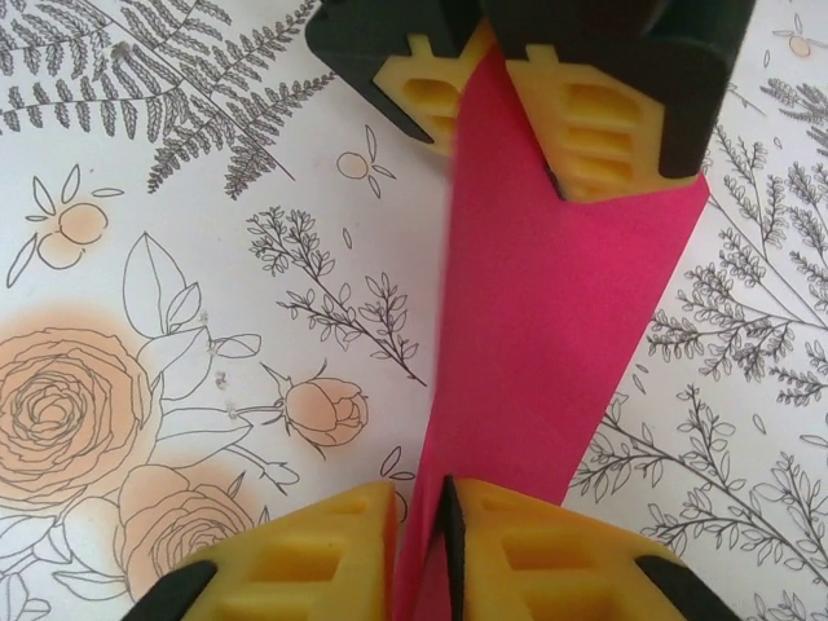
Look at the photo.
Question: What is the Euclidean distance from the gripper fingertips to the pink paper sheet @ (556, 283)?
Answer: 5.9 centimetres

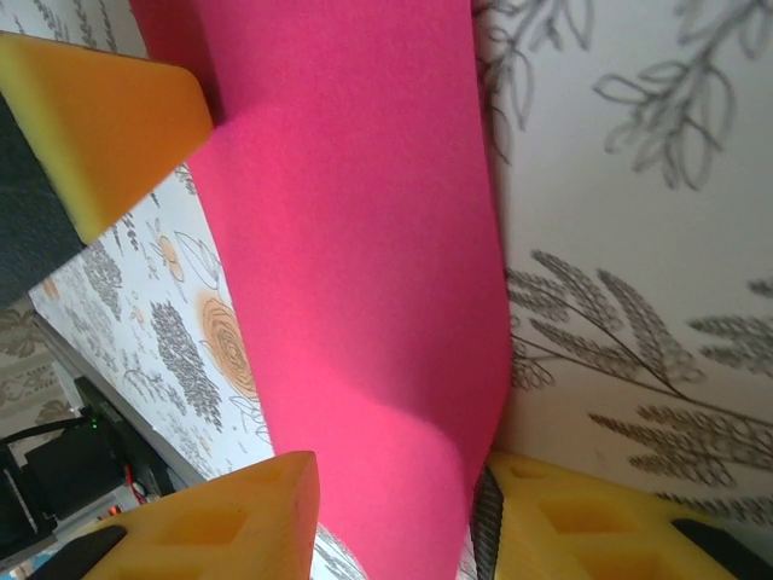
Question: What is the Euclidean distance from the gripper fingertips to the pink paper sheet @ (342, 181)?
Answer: 5.7 centimetres

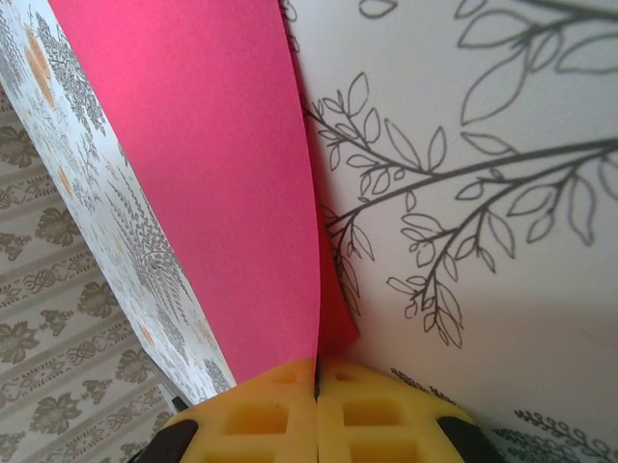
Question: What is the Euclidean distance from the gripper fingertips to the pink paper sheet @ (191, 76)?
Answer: 7.7 centimetres

